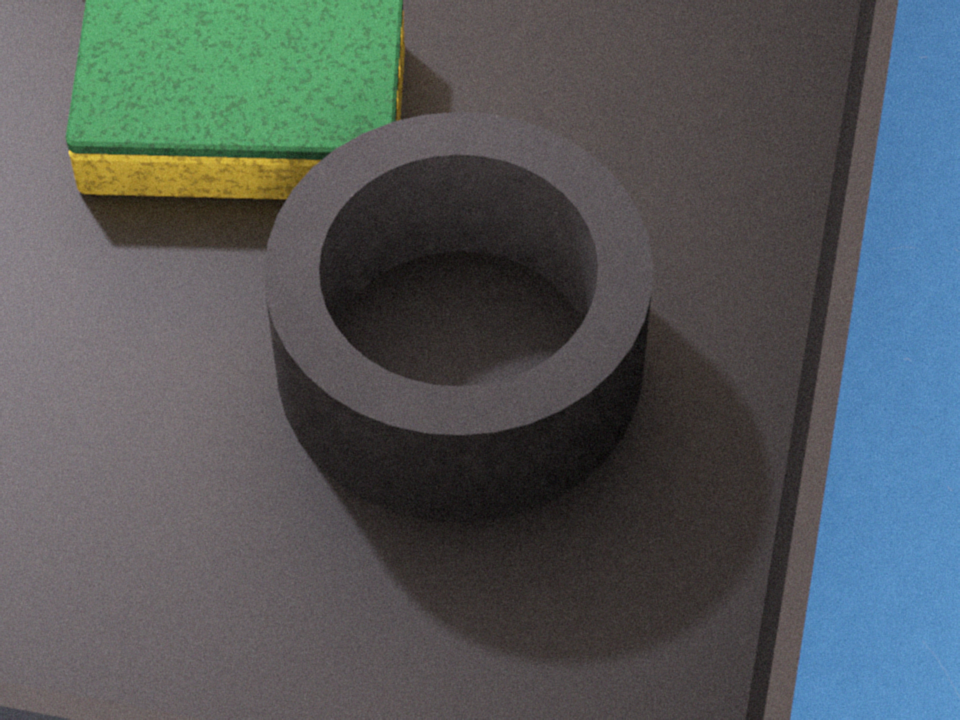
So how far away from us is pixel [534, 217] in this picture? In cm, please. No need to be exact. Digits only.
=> 72
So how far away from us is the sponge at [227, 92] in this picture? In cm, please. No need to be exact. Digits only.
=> 75
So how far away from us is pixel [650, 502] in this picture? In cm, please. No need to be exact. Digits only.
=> 70
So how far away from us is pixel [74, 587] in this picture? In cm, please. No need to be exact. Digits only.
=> 69
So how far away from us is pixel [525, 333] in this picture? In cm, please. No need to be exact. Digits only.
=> 73
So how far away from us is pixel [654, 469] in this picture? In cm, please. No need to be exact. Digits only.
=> 71
